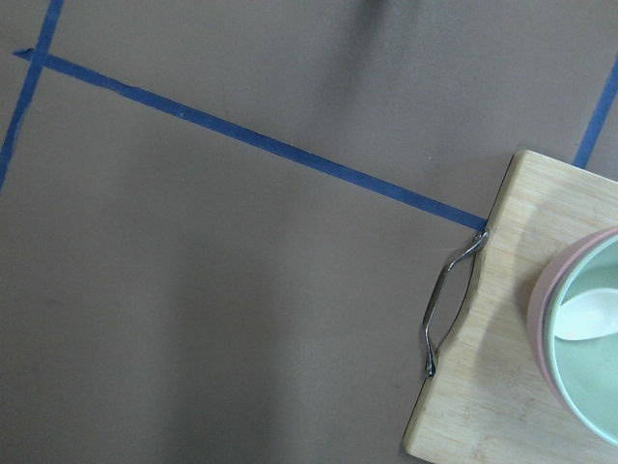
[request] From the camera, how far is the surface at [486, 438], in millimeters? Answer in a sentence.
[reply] From the viewpoint of this photo, the surface at [486, 438] is 330 millimeters away.
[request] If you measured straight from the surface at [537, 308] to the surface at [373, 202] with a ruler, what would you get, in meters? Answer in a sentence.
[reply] Between the surface at [537, 308] and the surface at [373, 202], the distance is 0.129 meters.
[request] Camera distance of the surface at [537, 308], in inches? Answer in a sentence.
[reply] From the lens, the surface at [537, 308] is about 11.0 inches away.
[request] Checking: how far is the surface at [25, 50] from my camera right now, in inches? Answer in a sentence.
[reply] The camera sees the surface at [25, 50] at a depth of 12.9 inches.
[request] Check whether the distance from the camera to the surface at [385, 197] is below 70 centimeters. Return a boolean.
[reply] True
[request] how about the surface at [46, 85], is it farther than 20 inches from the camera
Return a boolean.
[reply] False
